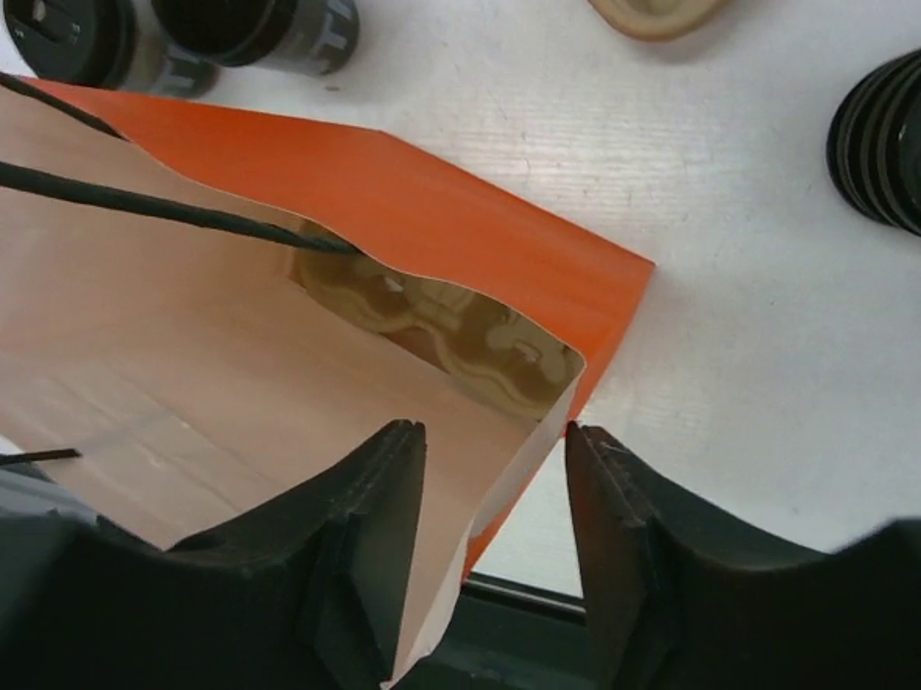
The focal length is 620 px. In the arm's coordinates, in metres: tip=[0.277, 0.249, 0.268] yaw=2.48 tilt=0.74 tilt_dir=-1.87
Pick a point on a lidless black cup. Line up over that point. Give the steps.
Lidless black cup: pixel (240, 3)
Where the gripper would land: (617, 271)
Offset right in the image ~ -0.198 m
Offset up in the image ~ 0.152 m
Image right, in the arm's axes = (cos(yaw), sin(yaw)) = (cos(2.48), sin(2.48)) = (-0.789, 0.614)
Image up, in the arm's axes = (-sin(yaw), cos(yaw)) = (-0.614, -0.789)
Move = offset right * image right + offset up * image up = -0.198 * (-0.789, 0.614) + 0.152 * (-0.614, -0.789) = (0.063, -0.241) m
Target = tip + move = (0.277, 0.249) + (0.063, -0.241) = (0.340, 0.008) m
Length of the move = sqrt(0.063**2 + (-0.241)**2) = 0.249 m
Lined up already (within 0.02 m)? 0.249 >= 0.02, so no
